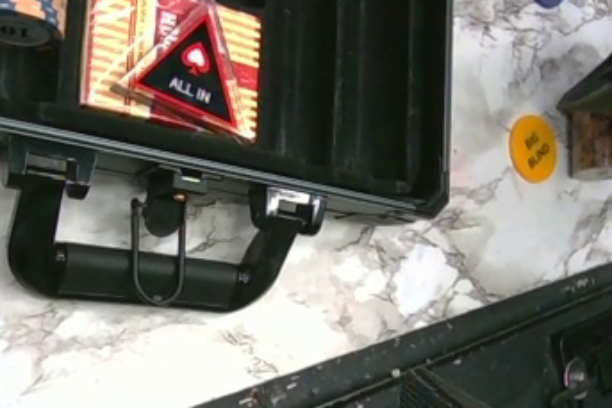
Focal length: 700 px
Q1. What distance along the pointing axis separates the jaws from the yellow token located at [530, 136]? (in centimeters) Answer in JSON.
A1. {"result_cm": 33.0}

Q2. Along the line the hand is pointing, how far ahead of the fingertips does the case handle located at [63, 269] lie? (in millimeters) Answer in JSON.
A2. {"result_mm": 123}

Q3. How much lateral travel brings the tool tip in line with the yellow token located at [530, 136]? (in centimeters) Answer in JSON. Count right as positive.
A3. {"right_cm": 23.1}

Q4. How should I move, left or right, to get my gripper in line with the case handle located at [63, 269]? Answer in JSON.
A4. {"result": "left"}

